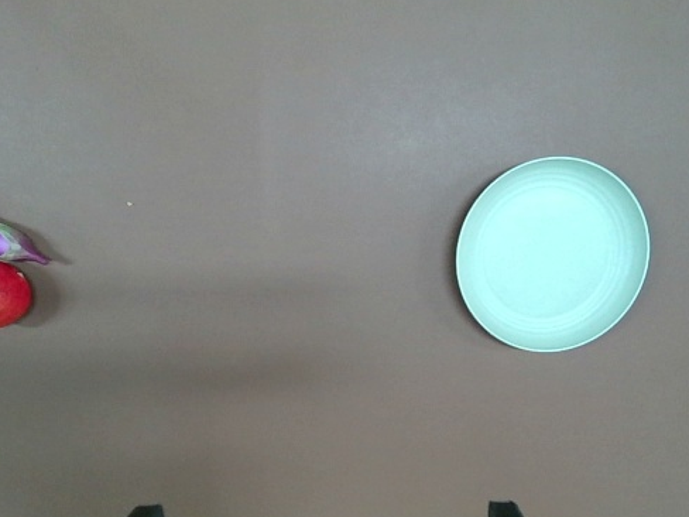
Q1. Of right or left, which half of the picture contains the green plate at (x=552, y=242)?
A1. Right.

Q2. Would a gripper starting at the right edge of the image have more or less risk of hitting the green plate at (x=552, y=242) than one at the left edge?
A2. More.

